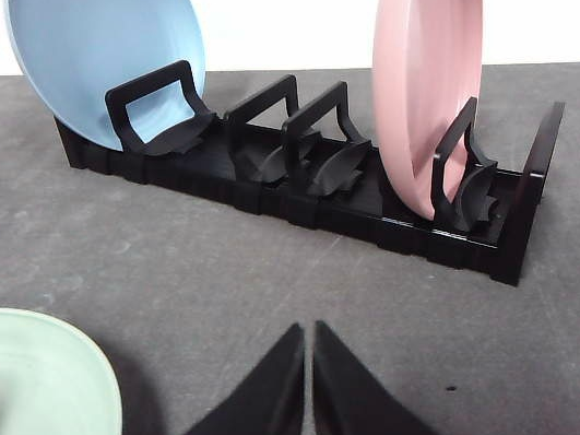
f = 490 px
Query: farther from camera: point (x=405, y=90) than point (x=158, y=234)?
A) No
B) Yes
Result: A
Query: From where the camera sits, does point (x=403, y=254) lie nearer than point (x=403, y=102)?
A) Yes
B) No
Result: B
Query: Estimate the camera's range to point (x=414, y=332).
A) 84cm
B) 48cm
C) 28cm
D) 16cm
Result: C
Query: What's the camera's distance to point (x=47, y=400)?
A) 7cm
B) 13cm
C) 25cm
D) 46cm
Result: C
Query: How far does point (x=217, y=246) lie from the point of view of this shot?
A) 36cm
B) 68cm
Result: A
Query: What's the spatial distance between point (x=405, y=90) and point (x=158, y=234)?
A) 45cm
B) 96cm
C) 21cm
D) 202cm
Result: C
